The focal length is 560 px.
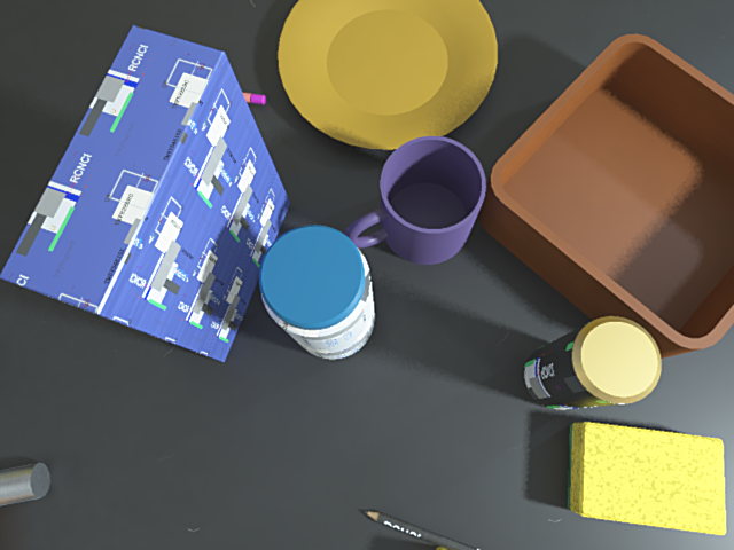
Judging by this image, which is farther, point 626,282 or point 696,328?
point 626,282

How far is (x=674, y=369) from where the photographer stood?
1.526 feet

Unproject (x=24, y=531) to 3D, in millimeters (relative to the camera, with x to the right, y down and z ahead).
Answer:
(-274, 205, 450)

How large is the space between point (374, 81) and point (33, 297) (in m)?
0.368

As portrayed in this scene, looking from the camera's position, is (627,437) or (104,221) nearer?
(104,221)

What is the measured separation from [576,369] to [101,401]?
0.378 m

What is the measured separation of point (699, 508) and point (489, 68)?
1.311 ft

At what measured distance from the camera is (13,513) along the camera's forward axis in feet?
1.489

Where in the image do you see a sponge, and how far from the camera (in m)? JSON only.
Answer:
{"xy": [647, 477], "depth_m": 0.415}

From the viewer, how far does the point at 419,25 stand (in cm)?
55.4

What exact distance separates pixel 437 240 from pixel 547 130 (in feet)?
0.487

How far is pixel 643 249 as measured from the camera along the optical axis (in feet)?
1.605

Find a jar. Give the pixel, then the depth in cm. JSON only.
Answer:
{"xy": [319, 290], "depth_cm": 33.9}

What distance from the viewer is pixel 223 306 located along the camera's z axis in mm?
432

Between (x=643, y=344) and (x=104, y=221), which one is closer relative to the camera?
(x=104, y=221)

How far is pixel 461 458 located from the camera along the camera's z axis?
45.3 centimetres

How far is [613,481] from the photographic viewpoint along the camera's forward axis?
1.362 feet

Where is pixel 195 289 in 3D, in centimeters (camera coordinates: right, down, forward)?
(-11.3, 0.9, 37.1)

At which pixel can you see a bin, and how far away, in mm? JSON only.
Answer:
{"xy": [629, 196], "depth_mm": 502}

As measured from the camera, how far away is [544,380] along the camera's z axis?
40.8cm

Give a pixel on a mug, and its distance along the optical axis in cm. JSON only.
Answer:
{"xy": [426, 199], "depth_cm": 50.7}
